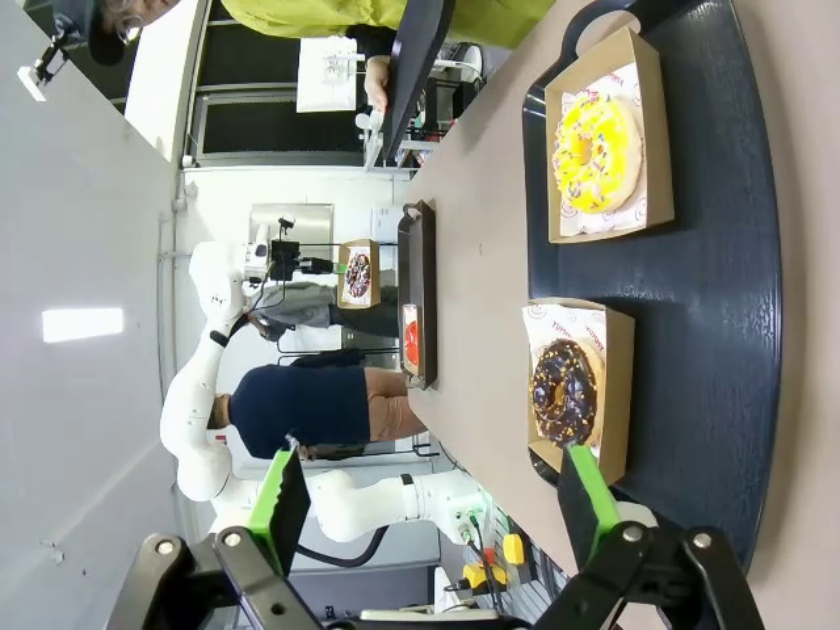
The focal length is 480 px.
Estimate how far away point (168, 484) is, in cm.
354.9
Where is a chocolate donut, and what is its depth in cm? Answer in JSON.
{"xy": [565, 383], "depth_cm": 37.9}
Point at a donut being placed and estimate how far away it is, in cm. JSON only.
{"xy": [357, 278], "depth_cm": 102.7}
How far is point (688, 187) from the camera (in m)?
0.267
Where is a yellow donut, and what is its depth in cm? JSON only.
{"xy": [599, 143], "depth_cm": 30.7}
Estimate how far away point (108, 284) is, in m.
2.688
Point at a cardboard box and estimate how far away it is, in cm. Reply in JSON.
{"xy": [622, 49], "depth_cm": 28.2}
